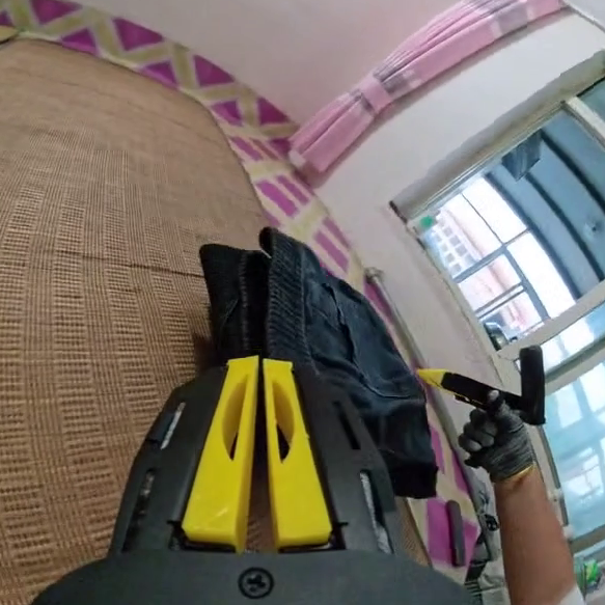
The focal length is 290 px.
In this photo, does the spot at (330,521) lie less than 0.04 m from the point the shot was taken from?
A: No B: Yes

A

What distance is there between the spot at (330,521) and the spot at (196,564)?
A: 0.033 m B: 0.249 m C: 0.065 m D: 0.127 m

A

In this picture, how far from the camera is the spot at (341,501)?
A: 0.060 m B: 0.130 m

A

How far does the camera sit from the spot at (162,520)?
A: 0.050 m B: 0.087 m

A

